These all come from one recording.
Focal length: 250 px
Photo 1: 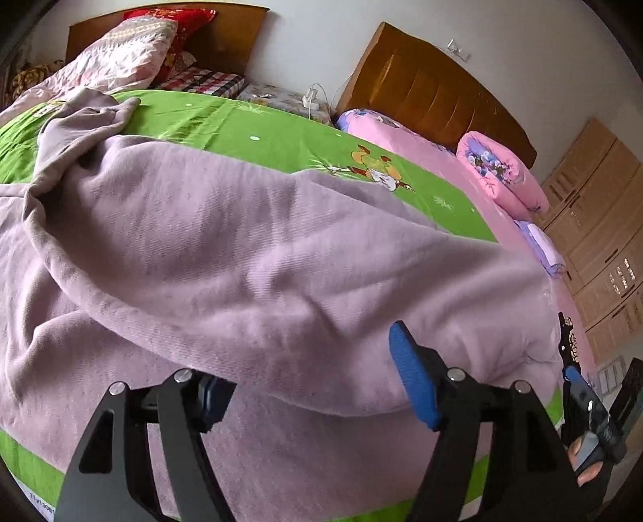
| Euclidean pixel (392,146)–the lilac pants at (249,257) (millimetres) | 899 |
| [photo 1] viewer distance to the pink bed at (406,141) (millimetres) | 1014 |
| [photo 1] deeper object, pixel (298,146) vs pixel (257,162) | pixel (298,146) |
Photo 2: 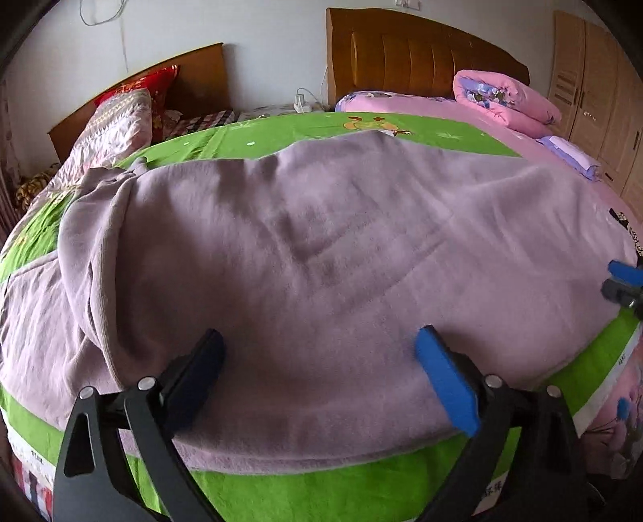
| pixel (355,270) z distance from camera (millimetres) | 136 |
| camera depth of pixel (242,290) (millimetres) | 126 |
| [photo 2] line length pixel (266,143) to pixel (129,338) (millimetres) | 303 |
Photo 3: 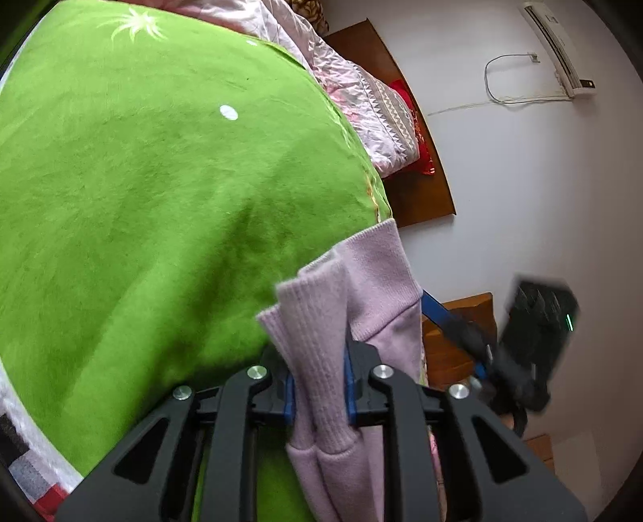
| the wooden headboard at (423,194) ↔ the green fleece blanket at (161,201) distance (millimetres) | 1588 |
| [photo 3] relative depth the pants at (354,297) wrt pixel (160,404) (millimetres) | 71 |
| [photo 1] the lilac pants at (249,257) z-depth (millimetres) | 139 |
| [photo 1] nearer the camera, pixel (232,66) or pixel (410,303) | pixel (410,303) |
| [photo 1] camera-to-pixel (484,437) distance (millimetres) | 148 |
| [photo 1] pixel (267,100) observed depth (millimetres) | 982 |
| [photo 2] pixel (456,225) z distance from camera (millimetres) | 162 |
